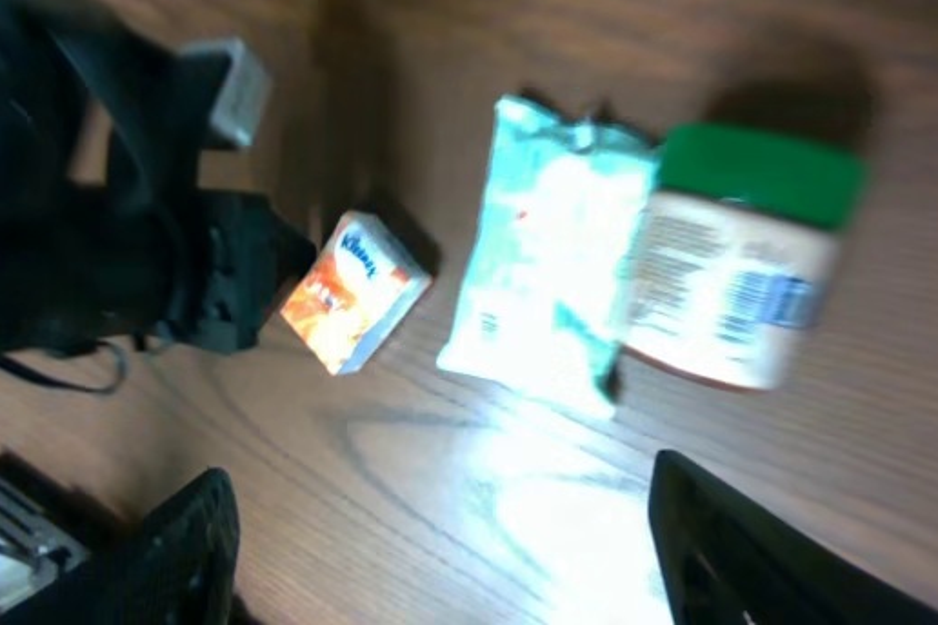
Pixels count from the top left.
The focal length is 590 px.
Q1. The orange Kleenex tissue pack at column 359, row 289 — depth? Tell me briefly.
A1. I'd say 302 mm.

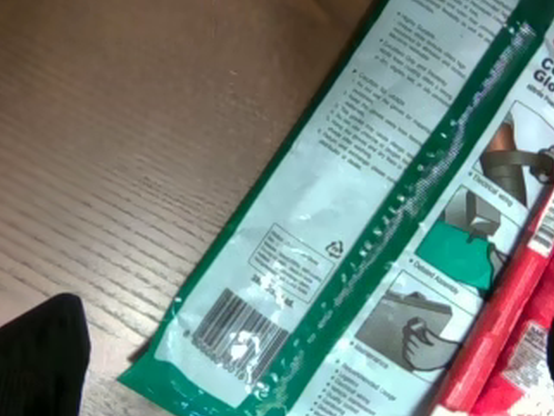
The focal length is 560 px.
Q2. The white barcode at column 239, row 337 — depth? Tell me briefly.
A2. I'd say 259 mm.

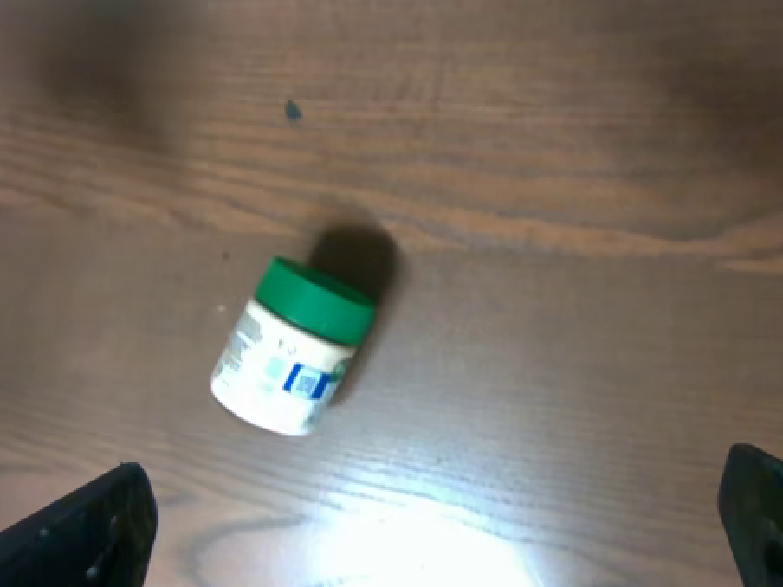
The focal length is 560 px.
Q3. The jar at column 304, row 324 — depth? Tell me briefly.
A3. I'd say 294 mm.

